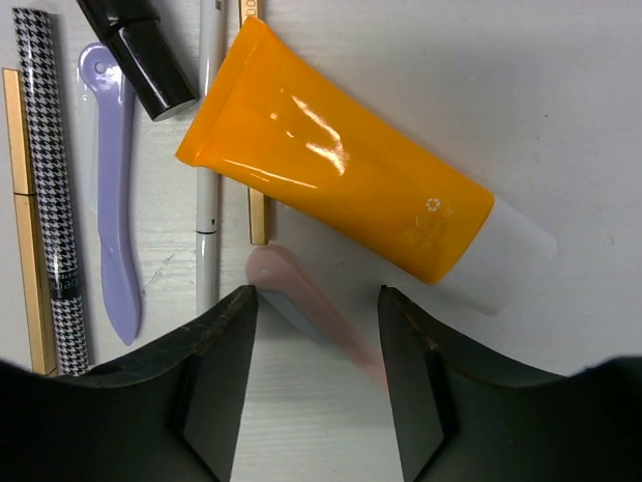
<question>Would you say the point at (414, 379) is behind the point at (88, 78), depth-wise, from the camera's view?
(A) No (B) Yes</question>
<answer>(A) No</answer>
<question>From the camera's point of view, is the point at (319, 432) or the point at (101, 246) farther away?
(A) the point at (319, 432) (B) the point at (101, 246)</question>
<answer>(A) the point at (319, 432)</answer>
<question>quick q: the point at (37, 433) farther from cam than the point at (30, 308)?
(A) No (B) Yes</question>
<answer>(A) No</answer>
